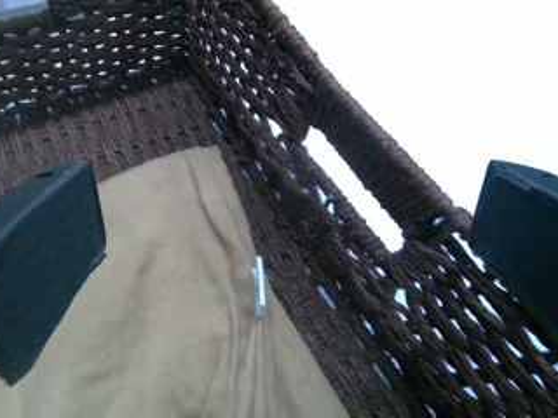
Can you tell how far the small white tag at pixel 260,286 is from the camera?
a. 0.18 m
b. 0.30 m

a

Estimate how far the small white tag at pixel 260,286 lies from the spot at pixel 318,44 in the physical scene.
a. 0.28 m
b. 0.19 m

a

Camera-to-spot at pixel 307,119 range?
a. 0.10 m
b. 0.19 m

b

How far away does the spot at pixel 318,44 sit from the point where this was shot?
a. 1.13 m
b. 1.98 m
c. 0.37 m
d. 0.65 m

c

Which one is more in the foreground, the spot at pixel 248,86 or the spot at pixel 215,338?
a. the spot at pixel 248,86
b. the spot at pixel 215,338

b

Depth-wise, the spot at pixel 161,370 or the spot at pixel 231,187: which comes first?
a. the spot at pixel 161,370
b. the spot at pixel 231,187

a

